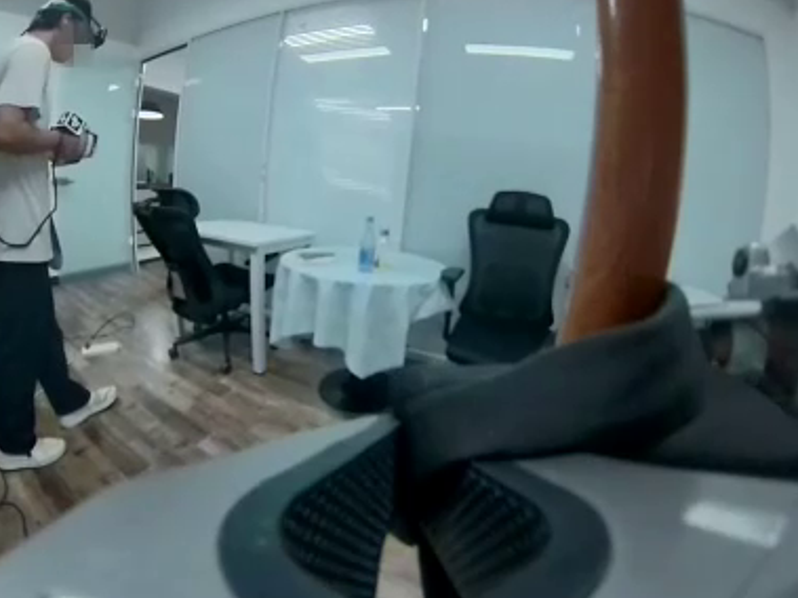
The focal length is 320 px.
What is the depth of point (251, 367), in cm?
174.9
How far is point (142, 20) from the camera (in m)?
2.46
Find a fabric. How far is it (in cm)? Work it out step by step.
Position in the image: (354, 310)
Edge pixels: (356, 375), (364, 275)
Apparent size = √((364 - 356)² + (375 - 275)²) = 100 px
True size ≈ 39.2 cm
Distance from the camera = focal length · true size / apparent size = 320 · 39.2 / 100 = 125.4 cm
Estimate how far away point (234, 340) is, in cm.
202.8
